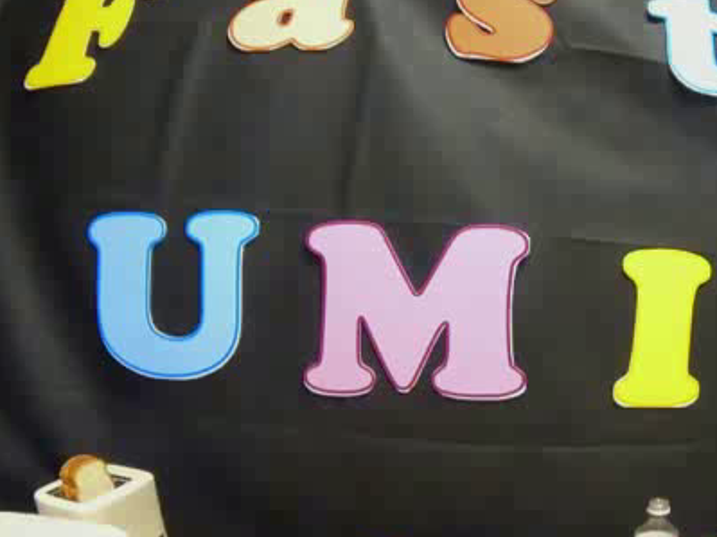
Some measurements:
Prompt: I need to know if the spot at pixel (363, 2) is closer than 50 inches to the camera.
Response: yes

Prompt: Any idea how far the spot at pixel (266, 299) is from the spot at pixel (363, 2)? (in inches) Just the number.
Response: 24.7

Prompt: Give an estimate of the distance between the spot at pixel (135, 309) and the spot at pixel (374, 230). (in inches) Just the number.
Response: 17.6

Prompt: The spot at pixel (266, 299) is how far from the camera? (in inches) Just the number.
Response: 37.3

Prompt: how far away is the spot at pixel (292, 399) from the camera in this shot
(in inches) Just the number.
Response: 36.5

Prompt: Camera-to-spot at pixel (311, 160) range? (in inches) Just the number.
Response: 38.3

